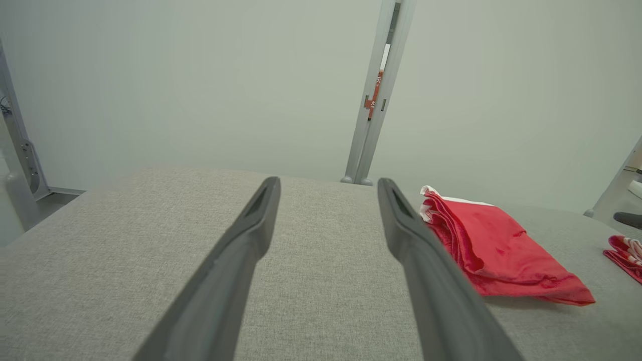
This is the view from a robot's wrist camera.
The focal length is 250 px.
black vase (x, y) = not found
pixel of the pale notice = not in view
depth reading for the spot at pixel (x=395, y=279) = 272 millimeters
depth of the red garment seen at (x=494, y=248) = 280 millimeters
the spot at pixel (x=545, y=177) camera distance = 848 millimeters
